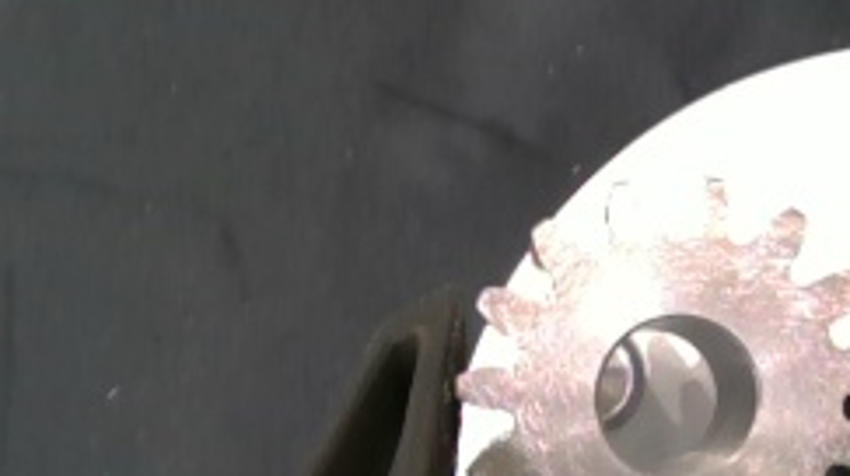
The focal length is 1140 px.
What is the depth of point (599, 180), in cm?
15.8
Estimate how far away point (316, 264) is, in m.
0.16
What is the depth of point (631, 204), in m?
0.11
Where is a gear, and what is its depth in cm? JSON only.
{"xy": [676, 299], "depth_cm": 10.6}
